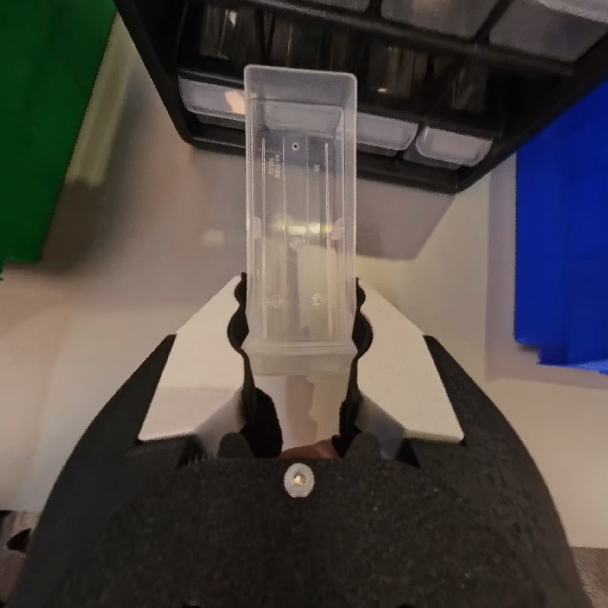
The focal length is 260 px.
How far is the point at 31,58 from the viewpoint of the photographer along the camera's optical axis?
0.562 feet

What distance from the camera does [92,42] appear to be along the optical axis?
0.720 ft

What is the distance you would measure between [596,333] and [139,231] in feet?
1.16

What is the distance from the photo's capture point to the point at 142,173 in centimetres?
22.7

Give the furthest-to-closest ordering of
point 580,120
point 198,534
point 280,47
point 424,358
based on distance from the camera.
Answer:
point 580,120
point 280,47
point 424,358
point 198,534

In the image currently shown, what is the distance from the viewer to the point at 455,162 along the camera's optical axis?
207 millimetres

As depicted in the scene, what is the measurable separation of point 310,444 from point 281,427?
0.095ft

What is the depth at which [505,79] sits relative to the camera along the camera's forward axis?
192 mm

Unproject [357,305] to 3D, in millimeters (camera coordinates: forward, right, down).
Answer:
(124, 26, 1)

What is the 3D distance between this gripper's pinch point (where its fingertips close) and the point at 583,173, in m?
0.24

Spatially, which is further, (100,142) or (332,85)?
(100,142)

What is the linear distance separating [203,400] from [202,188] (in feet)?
0.72

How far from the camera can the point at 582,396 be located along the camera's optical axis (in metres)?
0.24

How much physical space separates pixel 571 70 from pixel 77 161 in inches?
13.98

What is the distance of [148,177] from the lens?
227mm

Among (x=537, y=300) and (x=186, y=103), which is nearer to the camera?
(x=186, y=103)

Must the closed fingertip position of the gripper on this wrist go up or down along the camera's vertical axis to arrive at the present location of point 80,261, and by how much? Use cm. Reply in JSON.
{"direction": "up", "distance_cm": 2.1}

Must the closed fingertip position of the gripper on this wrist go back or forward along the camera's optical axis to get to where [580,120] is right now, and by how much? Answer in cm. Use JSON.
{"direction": "forward", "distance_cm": 5.1}

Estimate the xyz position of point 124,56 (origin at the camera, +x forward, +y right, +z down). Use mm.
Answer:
(237, -166, -230)

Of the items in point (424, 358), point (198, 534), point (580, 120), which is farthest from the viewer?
point (580, 120)

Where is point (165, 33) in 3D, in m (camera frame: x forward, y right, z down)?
(0.155, -0.084, -0.165)

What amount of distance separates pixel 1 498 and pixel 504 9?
1.425 feet

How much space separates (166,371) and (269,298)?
3.01 inches

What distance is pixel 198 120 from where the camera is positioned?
213mm

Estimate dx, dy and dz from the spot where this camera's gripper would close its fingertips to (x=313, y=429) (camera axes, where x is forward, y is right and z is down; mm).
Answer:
(65, 9, 122)

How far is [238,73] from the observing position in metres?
0.17
